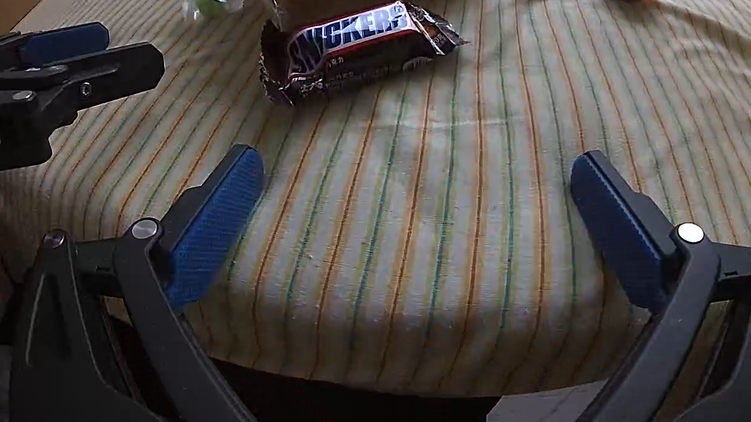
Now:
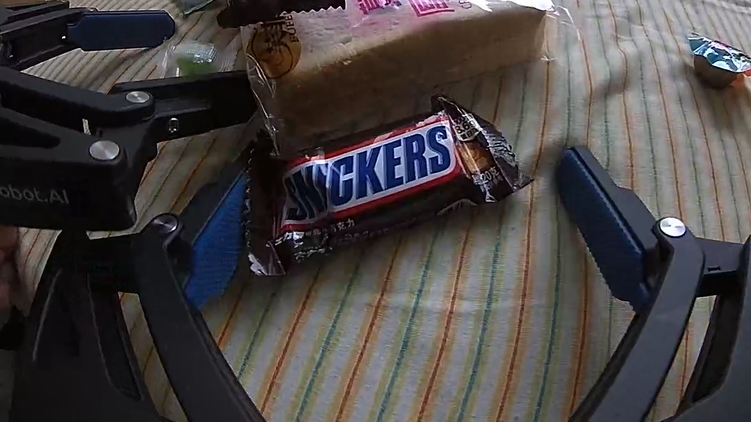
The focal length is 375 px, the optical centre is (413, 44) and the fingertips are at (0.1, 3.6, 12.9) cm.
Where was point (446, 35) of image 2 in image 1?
out of view
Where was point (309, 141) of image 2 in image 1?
[307, 22]
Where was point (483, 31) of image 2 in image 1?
out of view
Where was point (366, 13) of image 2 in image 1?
out of view
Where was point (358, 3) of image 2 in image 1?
out of view
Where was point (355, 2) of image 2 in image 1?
out of view
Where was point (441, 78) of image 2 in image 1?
out of view
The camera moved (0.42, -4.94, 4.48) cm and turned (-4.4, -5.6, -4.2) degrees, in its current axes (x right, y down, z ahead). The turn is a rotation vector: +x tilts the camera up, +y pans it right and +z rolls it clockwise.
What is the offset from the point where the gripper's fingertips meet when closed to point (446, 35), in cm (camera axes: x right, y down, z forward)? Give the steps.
In image 1: out of view, so can't triangulate
Depth by eye ≈ 11.8 cm
Right of the camera = (x − centre x) × depth ÷ focal length = (446 − 413) × 11.8 ÷ 375 = 1.0 cm
Down from the camera = (y − centre y) × depth ÷ focal length = (35 − 44) × 11.8 ÷ 375 = -0.3 cm
Offset = (right, down, depth) − fingertips = (1.0, -0.3, 11.8) − (0.1, 3.6, 12.9) = (0.9, -3.9, -1.1) cm
Would closing now pinch that exact spot? no
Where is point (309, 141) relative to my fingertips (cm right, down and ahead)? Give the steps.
In image 1: (307, 22)
Lens distortion: small
Corrected for the turn = (307, 22) rotated by (4.4, 5.6, 4.2) degrees = (348, -13)
Disparity in y = -13 − 141 = -154 px
Pixels from centre = -13 − 44 = -57 px
Depth = (focal length × move down − pixels from centre × move ahead) ÷ disparity = (375 × (-4.94) − (-57) × 4.48) ÷ (-154) = (-1852.5 − (-255.36)) ÷ (-154) = -1597.14 ÷ (-154) = 10.4 cm
Right of the camera ≈ -3.0 cm
Down from the camera ≈ 2.8 cm
Offset = (right, down, depth) − fingertips = (-3.0, 2.8, 10.4) − (0.1, 3.6, 12.9) = (-3.1, -0.8, -2.5) cm
Would closing now pinch that exact spot? maybe
